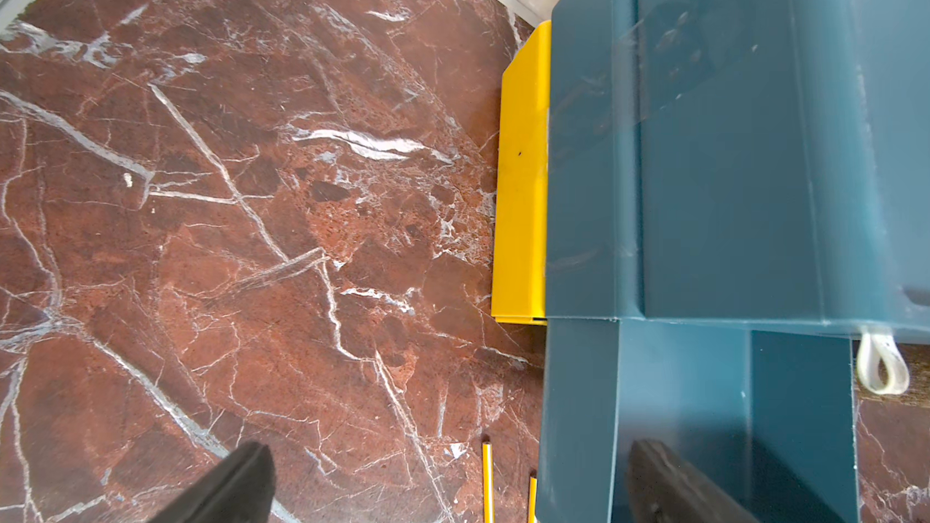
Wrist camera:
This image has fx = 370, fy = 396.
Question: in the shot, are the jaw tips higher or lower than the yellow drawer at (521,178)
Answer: lower

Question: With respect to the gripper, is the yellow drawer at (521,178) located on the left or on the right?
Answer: right

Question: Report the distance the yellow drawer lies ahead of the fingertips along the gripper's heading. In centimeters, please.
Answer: 20.0

